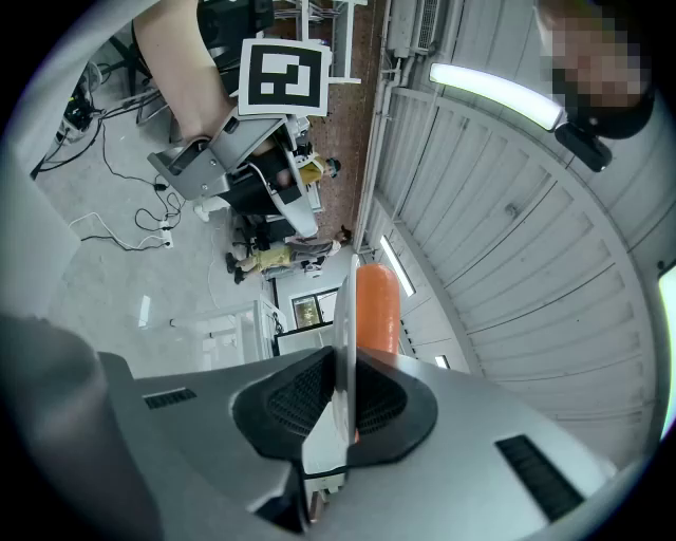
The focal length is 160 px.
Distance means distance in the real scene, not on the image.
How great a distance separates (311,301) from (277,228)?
237.8cm

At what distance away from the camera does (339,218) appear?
375.3 centimetres

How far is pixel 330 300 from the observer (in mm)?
4491

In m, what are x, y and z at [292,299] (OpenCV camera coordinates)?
(-1.290, 0.833, 4.253)

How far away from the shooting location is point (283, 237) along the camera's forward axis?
9.758 feet

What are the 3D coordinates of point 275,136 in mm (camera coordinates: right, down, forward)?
(-60, -125, 119)

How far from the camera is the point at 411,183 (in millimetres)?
2203

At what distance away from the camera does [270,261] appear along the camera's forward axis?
7.441 ft

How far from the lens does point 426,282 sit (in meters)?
2.184

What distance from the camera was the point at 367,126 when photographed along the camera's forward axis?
211.5 cm

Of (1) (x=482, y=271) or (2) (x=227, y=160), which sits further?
(1) (x=482, y=271)

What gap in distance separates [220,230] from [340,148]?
2.342 metres

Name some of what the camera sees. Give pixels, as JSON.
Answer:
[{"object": "carrot", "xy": [377, 308]}]

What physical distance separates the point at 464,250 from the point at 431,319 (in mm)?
1422

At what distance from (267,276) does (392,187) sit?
3.243 meters

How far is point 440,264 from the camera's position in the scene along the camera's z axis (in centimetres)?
207.7

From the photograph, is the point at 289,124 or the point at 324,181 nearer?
the point at 289,124

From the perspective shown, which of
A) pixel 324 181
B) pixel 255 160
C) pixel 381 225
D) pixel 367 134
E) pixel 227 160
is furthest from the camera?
pixel 381 225
